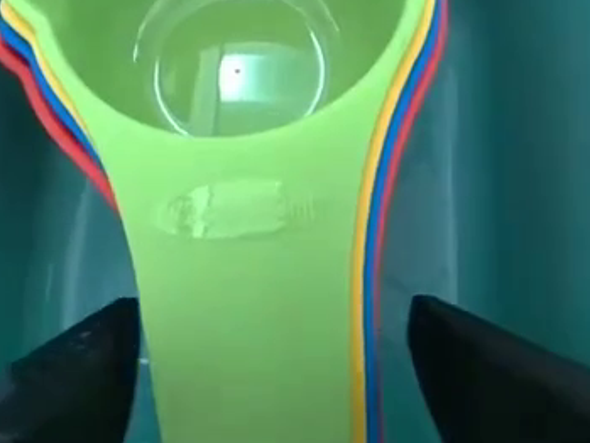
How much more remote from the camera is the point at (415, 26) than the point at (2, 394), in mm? About 22 millimetres.
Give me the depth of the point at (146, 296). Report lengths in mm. About 80 millimetres.
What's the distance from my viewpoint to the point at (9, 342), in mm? About 132 millimetres.
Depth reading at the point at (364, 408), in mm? About 81 millimetres.
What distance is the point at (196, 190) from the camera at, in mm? About 80 millimetres.
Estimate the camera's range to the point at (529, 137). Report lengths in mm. About 133 millimetres.
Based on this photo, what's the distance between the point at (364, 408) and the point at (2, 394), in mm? About 50 millimetres.
